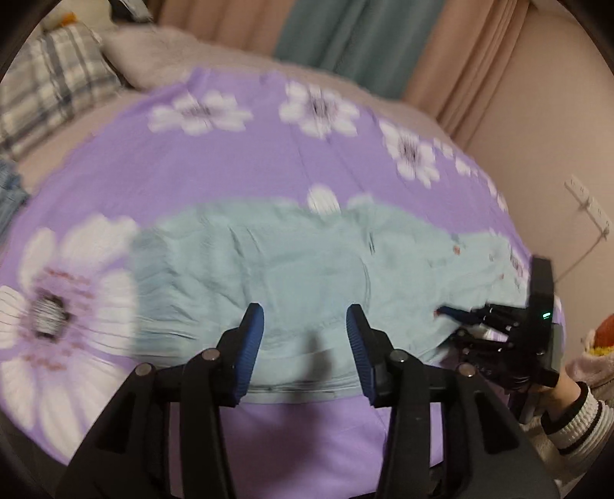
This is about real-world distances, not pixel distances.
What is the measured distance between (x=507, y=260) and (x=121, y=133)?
849 mm

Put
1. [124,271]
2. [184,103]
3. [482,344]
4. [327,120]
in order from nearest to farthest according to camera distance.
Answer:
1. [124,271]
2. [482,344]
3. [184,103]
4. [327,120]

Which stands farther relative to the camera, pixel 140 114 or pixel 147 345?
pixel 140 114

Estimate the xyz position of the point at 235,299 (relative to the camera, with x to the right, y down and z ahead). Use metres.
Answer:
(-0.053, 0.035, 0.162)

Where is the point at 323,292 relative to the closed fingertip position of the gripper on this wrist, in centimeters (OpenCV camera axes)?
(1.3, 0.0, 5.9)

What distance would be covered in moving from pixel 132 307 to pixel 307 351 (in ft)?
0.42

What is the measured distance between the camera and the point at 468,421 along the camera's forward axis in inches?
1.61

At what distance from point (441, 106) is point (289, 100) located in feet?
4.20

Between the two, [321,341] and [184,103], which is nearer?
[321,341]

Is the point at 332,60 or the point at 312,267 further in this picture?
the point at 332,60

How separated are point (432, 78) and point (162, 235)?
163.2cm

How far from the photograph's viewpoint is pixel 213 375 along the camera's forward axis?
66 millimetres

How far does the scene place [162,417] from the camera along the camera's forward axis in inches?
1.96

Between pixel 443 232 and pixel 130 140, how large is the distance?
0.55 meters

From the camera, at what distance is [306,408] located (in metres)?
0.13

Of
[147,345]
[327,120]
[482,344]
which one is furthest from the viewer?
[327,120]

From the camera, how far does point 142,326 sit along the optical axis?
125 mm

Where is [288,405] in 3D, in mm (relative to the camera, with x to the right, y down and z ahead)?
(-12, 99, 126)

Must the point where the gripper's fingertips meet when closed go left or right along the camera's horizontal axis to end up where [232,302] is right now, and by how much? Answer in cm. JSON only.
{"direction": "left", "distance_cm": 5.4}

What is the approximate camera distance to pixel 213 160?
290 mm

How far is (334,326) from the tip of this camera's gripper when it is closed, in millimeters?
49

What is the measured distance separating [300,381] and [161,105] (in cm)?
55.5

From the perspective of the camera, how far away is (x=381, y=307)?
0.20 meters

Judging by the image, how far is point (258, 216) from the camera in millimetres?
225

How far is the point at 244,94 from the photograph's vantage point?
49.8 cm

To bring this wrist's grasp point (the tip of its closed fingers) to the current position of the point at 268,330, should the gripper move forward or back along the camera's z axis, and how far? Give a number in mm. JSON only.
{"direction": "forward", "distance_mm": 22}

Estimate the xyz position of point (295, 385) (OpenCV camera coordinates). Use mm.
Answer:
(-8, 87, 134)
